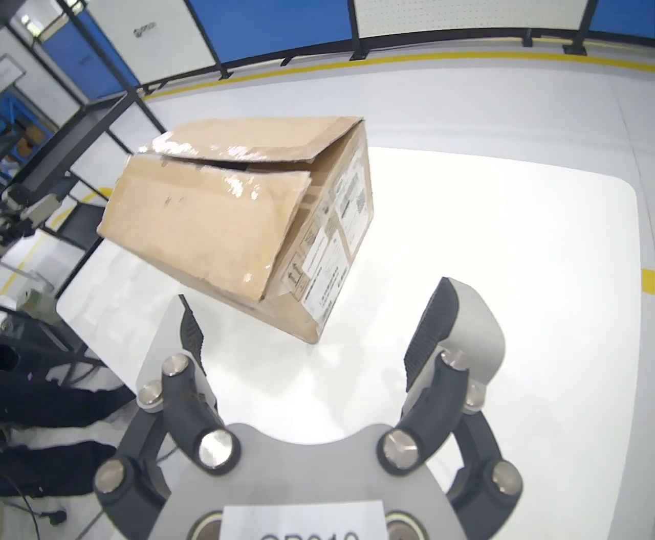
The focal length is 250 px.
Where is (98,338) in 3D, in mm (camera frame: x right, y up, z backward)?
(-423, -124, -463)

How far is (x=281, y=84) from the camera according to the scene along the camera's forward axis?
6.810 feet

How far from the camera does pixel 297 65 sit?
219.2cm

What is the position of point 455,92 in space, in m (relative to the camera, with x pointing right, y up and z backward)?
(0.810, 1.085, -1.397)

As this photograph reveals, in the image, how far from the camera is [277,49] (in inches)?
85.69

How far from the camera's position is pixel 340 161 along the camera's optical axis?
24.9 cm

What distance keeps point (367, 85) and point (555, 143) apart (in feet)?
4.03

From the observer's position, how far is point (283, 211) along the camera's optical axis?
21.5 centimetres

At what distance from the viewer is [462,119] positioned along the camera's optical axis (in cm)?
128.4

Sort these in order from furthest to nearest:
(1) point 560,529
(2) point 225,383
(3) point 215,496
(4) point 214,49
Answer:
(4) point 214,49 → (2) point 225,383 → (1) point 560,529 → (3) point 215,496

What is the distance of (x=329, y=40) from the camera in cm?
195.6

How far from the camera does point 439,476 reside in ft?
0.79

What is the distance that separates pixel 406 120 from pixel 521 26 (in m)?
1.07

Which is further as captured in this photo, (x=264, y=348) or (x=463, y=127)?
(x=463, y=127)

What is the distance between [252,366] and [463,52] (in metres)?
2.32

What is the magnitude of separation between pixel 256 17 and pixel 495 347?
3.01m

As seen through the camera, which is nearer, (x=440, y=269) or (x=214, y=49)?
(x=440, y=269)
